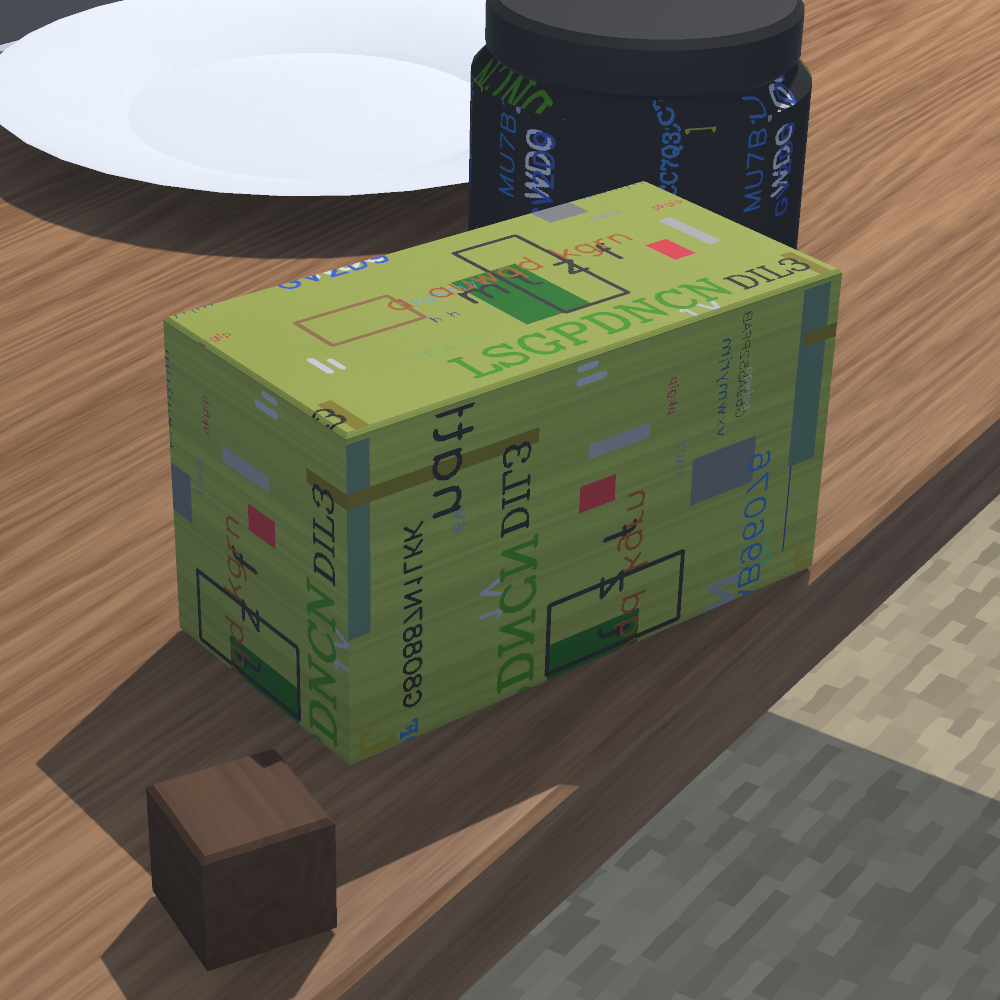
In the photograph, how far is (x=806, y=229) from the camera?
0.700 meters

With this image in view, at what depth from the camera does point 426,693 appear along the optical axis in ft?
1.505

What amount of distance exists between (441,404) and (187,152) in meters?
0.329

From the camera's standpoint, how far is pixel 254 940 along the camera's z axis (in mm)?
402

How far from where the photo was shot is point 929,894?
1.653m

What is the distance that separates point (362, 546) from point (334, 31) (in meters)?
0.437

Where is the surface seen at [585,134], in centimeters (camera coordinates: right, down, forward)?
(2.0, -8.6, 54.5)

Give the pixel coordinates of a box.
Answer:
[494, 457]

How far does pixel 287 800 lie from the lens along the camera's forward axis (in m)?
0.403

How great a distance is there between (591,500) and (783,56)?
0.146 m

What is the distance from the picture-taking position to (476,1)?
839 millimetres

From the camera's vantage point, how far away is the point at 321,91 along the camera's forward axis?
0.786 meters

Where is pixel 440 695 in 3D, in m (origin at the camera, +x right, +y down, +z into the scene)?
(-0.012, 0.039, 0.462)

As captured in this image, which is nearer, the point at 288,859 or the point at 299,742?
the point at 288,859

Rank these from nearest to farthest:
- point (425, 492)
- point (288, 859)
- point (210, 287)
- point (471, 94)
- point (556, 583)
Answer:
point (288, 859) → point (425, 492) → point (556, 583) → point (471, 94) → point (210, 287)

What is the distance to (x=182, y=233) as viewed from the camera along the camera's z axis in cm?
68.6

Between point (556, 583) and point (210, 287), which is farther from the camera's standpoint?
point (210, 287)

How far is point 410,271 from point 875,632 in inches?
59.89
